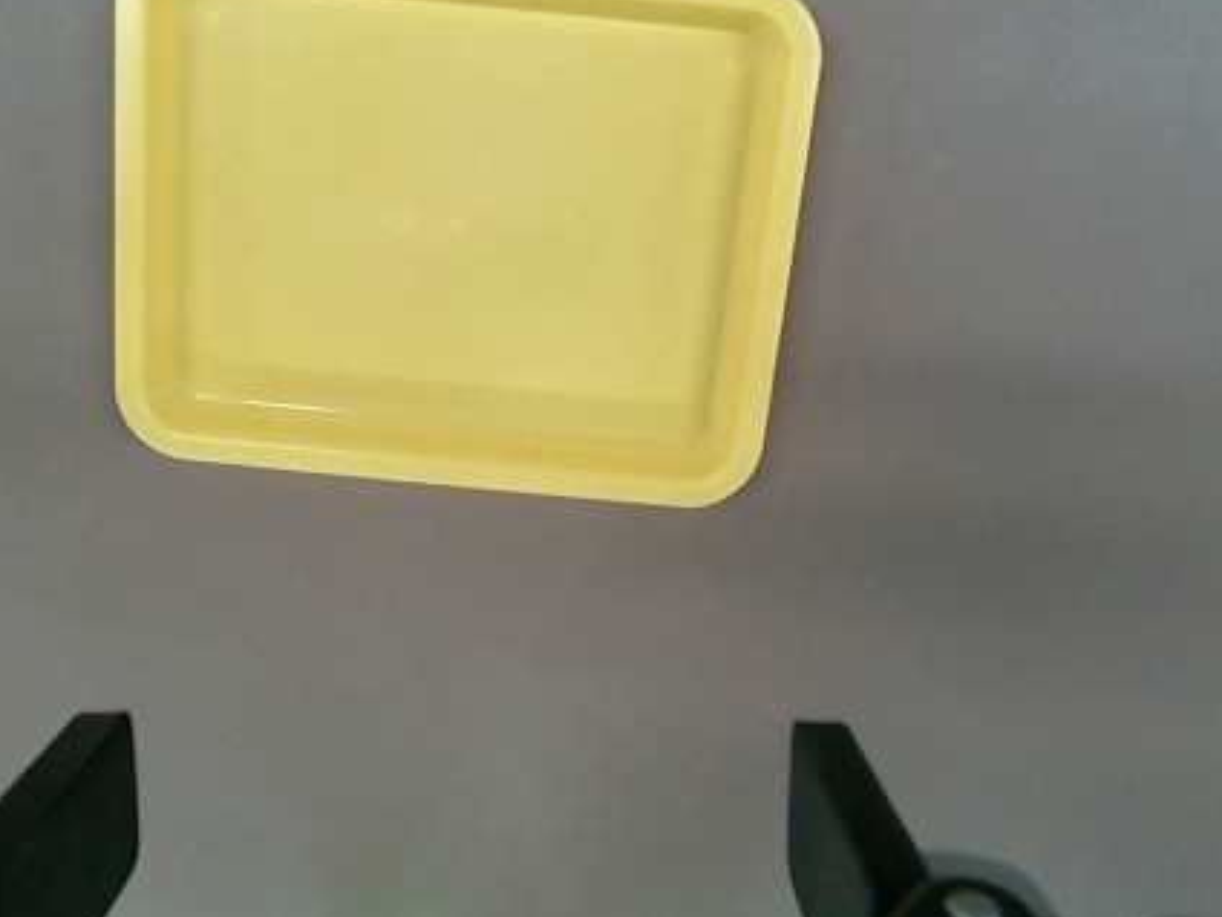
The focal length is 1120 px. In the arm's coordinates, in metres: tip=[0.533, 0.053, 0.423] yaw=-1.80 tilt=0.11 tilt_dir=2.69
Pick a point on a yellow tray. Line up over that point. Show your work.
Yellow tray: pixel (462, 211)
Where the gripper would land: (540, 271)
Offset right in the image ≈ -0.040 m
Offset up in the image ≈ 0.032 m
Image right, in the arm's axes = (cos(yaw), sin(yaw)) = (cos(-1.80), sin(-1.80)) = (-0.227, -0.974)
Image up, in the arm's axes = (-sin(yaw), cos(yaw)) = (0.974, -0.227)
Move = offset right · image right + offset up · image up = -0.040 · (-0.227, -0.974) + 0.032 · (0.974, -0.227) = (0.040, 0.032) m
Goal = tip + move = (0.533, 0.053) + (0.040, 0.032) = (0.573, 0.085) m
Distance to move = √(0.040² + 0.032²) = 0.051 m
Already lined up (within 0.02 m)? 0.051 ≥ 0.02, so no
